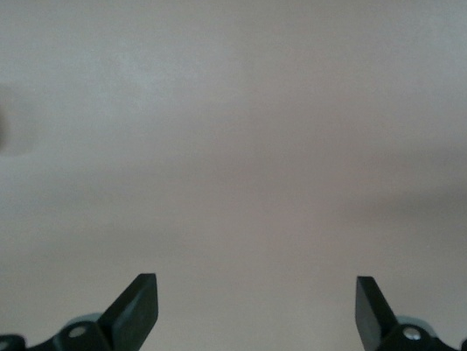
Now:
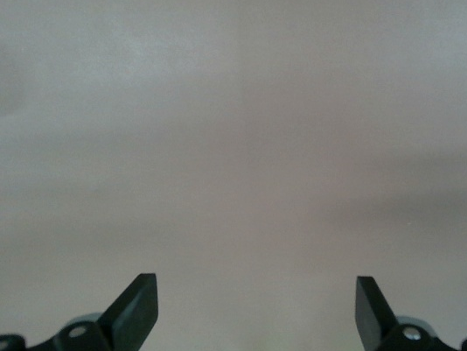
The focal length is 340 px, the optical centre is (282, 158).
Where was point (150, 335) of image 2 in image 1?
out of view
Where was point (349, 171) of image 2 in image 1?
[363, 196]
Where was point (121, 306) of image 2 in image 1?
on the gripper
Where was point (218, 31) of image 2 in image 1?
[224, 61]
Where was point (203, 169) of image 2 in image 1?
[215, 199]
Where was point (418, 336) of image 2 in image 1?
on the gripper
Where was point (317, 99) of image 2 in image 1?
[327, 124]
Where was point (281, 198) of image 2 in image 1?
[295, 225]
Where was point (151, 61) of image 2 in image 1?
[159, 95]
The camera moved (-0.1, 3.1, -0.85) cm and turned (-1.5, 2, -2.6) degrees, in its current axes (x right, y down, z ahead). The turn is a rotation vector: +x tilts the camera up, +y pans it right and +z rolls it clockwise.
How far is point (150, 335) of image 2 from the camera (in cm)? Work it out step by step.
Match in image 1: out of view, so can't triangulate
Depth by eye: about 64.8 cm
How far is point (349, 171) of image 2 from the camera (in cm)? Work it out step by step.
Match in image 1: (363, 196)
Lens distortion: small
With the camera's turn undone = (363, 196) rotated by (1.5, -2, 2.6) degrees = (349, 190)
Disparity in y = 190 - 171 = 19 px
Pixels from centre = 190 - 158 = 32 px
Depth = (focal length * move down - pixels from centre * move ahead) / disparity = (340 * 3.1 - 32 * (-0.85)) / 19 = (1054 - (-27.2)) / 19 = 1081.2 / 19 = 56.9 cm
